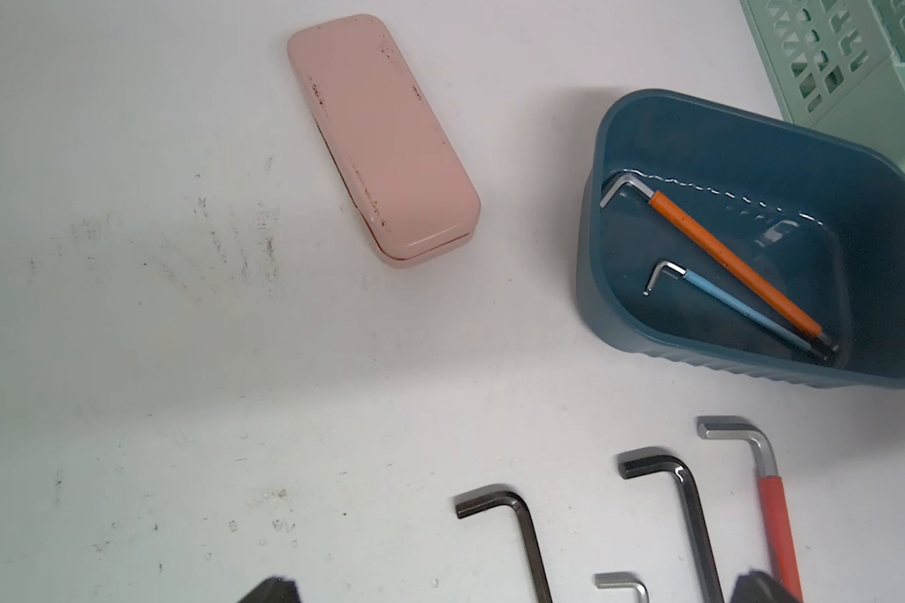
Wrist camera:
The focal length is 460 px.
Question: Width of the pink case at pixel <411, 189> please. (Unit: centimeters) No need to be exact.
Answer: about 7 cm

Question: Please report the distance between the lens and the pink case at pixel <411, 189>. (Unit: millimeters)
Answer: about 286 mm

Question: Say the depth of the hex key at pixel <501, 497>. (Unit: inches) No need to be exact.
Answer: about 11 in

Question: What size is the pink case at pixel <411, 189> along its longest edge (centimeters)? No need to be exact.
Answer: about 17 cm

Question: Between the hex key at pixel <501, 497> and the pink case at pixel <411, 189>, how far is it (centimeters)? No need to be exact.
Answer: about 19 cm

